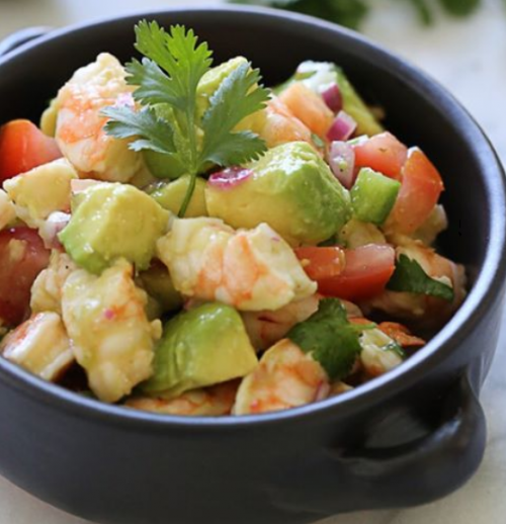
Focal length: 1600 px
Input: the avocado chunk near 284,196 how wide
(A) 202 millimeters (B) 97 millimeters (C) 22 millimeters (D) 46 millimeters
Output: C
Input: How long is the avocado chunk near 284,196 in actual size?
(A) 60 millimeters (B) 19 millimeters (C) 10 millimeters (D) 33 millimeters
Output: D
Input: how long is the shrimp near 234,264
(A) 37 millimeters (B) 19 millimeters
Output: A
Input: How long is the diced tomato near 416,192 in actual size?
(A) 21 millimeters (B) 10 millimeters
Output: A
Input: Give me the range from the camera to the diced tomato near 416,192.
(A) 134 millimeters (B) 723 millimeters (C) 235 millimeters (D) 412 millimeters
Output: D
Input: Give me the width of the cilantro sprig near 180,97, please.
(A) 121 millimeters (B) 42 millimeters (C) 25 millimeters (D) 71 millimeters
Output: B
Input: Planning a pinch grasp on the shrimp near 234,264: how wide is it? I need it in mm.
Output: 17 millimeters
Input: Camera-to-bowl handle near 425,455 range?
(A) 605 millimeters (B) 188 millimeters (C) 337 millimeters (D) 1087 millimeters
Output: C
